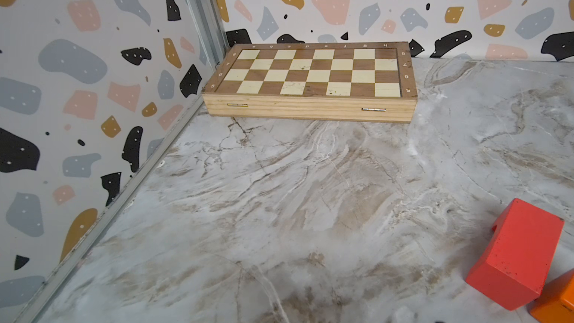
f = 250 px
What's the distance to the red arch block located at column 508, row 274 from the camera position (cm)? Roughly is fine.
14cm

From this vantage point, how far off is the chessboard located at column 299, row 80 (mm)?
290mm

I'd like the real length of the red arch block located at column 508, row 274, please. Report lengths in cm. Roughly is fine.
7cm

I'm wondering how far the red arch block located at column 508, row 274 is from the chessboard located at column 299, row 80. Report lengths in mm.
252mm

